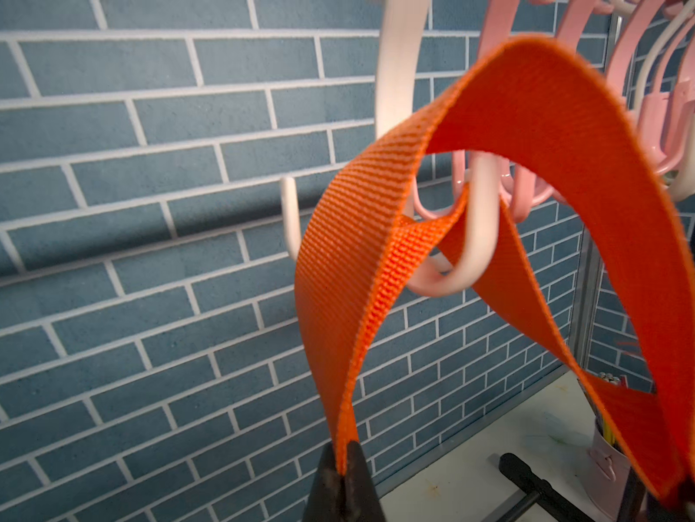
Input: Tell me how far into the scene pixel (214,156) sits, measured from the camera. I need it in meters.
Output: Somewhere near 0.300 meters.
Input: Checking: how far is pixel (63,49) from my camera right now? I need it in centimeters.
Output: About 23.8 centimeters from the camera.
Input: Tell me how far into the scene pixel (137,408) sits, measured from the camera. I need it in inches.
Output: Close to 12.4 inches.
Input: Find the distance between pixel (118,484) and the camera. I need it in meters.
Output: Approximately 0.319 meters.
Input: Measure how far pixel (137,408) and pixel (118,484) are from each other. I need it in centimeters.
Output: I'd say 9.4 centimeters.
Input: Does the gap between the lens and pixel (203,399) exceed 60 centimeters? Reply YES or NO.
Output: NO
